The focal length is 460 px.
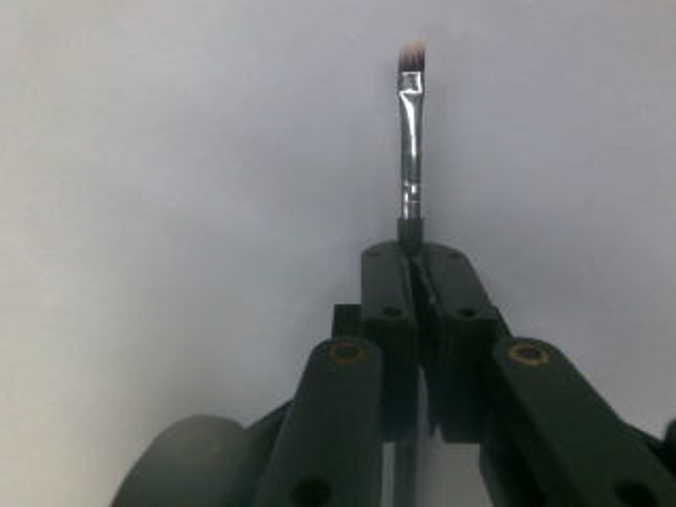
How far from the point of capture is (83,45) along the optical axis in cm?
11.4

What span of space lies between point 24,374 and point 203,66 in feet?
0.316

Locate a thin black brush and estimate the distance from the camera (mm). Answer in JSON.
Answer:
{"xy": [410, 127], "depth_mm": 98}

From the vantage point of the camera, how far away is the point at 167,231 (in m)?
0.119

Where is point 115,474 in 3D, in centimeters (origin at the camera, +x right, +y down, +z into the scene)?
(-6.2, 6.2, 13.2)

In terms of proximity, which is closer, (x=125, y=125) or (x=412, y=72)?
(x=412, y=72)

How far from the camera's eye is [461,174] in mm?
108

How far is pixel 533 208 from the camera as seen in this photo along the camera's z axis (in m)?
0.107

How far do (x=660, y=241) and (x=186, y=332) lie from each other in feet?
0.394

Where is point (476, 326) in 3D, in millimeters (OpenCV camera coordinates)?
(19, 10, 63)

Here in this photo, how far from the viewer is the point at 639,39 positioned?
98 millimetres

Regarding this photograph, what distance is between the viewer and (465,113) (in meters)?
0.106

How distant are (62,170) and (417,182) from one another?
0.089 m

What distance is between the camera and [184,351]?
12.3cm

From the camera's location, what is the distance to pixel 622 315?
4.25 inches

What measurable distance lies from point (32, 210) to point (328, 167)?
77mm
